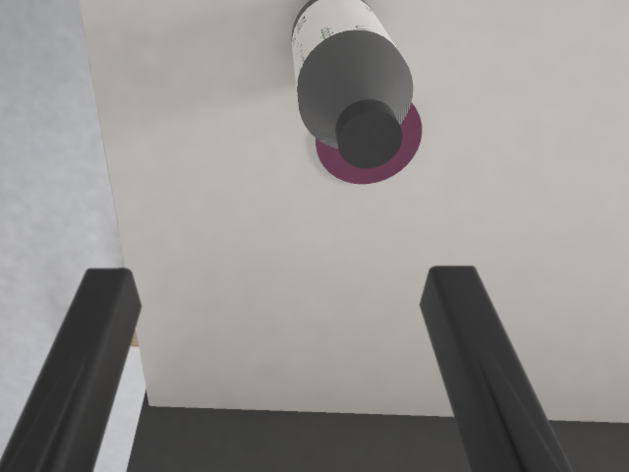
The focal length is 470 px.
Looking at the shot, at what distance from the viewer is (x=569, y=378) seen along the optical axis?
2.136ft

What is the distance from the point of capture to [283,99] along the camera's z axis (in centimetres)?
37.8

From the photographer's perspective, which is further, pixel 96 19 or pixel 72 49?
pixel 72 49

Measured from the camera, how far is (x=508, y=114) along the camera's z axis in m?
0.403

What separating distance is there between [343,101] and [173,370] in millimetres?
475

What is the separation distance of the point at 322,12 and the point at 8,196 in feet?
5.025

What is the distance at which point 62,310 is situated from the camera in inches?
70.67

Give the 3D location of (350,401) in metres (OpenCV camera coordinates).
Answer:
(0.049, 0.231, 0.659)

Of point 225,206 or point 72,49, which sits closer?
point 225,206

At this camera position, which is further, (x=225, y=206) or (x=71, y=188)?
(x=71, y=188)

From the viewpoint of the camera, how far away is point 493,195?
17.86 inches

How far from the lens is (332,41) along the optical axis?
0.248 m

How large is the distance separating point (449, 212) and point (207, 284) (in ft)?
0.849

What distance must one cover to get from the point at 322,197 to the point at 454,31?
0.561 ft

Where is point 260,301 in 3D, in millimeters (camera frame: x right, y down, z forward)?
(-61, 73, 523)

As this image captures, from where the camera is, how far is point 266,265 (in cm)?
48.9

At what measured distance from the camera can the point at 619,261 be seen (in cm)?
51.9
